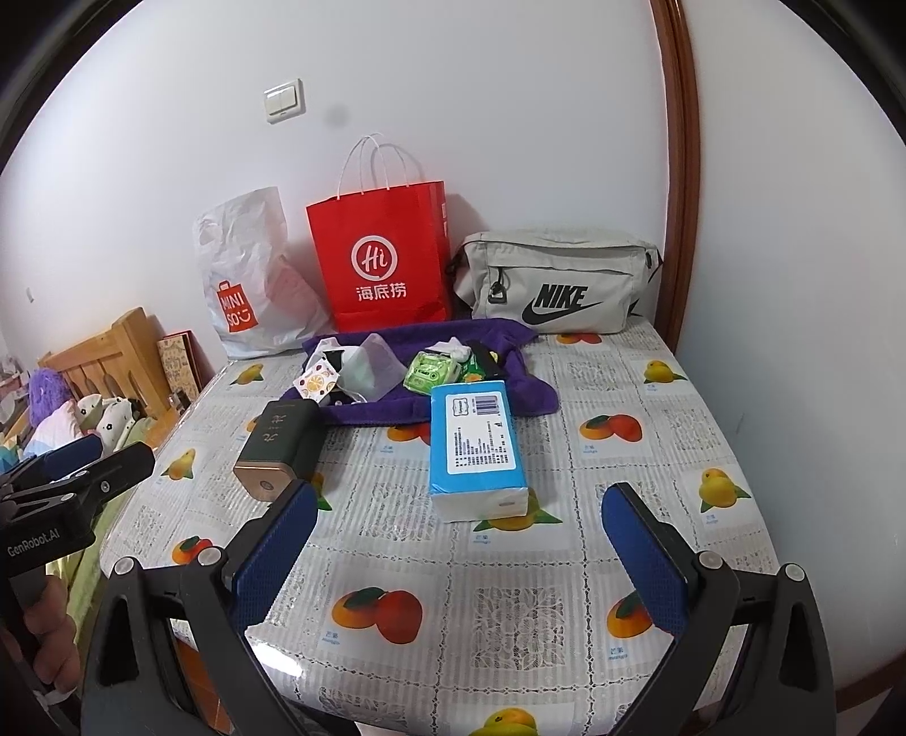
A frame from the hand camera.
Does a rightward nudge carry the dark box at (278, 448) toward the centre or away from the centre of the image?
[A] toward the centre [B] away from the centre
[A]
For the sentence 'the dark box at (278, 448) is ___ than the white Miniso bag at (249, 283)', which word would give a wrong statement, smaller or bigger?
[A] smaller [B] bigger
[B]
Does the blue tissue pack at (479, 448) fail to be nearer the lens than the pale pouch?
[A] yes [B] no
[B]
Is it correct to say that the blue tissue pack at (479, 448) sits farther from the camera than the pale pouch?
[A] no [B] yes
[A]
